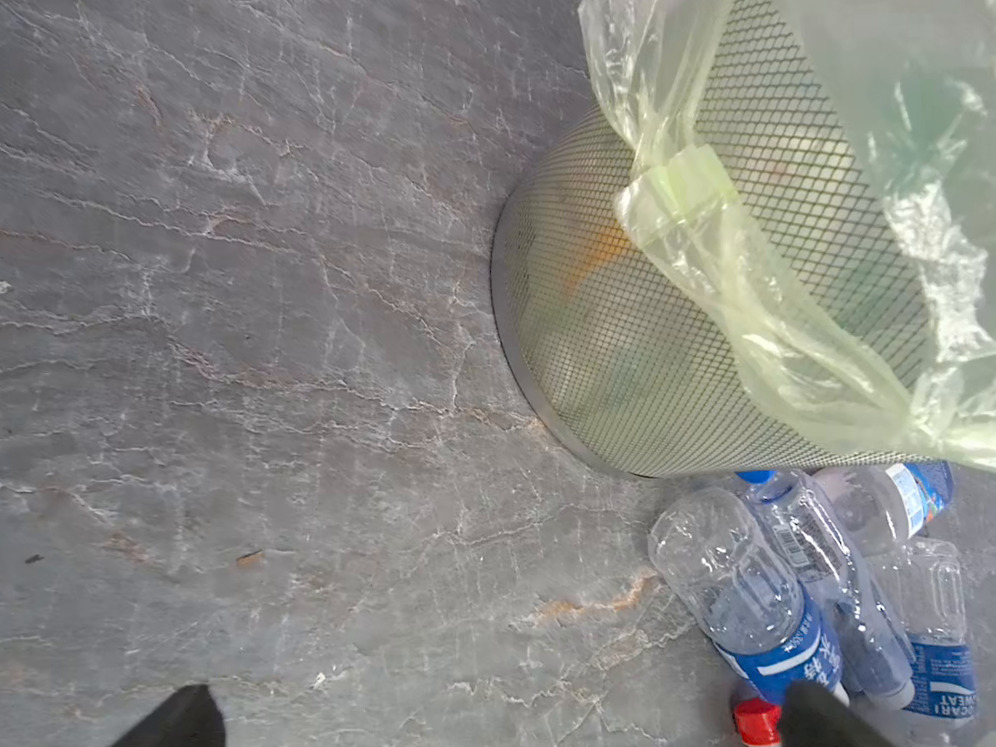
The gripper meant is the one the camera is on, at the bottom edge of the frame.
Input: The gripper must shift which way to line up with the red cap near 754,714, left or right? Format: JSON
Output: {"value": "right"}
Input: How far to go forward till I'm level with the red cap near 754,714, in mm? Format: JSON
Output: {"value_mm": 171}
